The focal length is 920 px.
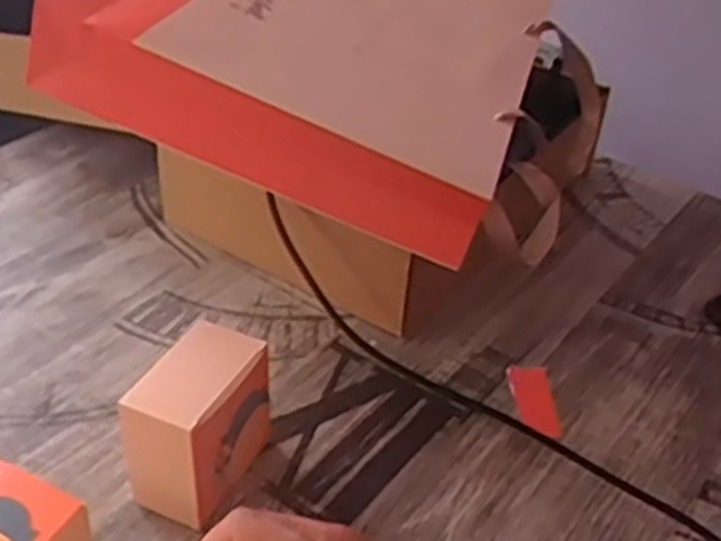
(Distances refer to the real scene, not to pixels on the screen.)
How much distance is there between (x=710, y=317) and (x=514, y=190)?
18.8cm

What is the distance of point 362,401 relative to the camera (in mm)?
653

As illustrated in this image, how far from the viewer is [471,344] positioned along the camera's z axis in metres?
0.711

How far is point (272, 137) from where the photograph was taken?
2.092 feet

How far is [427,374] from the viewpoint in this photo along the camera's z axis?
2.220ft

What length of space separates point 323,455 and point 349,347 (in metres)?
0.111

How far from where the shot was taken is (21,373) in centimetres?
65.3

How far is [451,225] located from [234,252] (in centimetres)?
22.1

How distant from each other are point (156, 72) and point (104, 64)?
0.131ft

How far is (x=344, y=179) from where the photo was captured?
641 millimetres

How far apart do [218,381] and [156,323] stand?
0.638 ft

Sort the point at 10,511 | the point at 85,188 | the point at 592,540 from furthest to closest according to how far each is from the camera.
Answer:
the point at 85,188 > the point at 592,540 > the point at 10,511

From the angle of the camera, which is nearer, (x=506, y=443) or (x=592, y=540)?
(x=592, y=540)

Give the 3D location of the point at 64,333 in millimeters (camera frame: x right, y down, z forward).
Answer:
(-225, 48, 693)

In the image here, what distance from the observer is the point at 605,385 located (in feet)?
2.246

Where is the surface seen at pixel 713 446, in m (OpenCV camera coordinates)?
(0.244, 0.121, 0.642)

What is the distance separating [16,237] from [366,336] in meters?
0.317

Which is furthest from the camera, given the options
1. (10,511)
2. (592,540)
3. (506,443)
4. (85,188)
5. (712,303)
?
(85,188)

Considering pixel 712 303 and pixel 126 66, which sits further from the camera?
pixel 712 303

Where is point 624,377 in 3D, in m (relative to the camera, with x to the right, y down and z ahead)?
(0.198, 0.081, 0.697)

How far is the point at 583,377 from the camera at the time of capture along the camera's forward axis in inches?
26.78

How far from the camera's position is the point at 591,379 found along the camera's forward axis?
68.0 cm

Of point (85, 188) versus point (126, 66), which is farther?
point (85, 188)
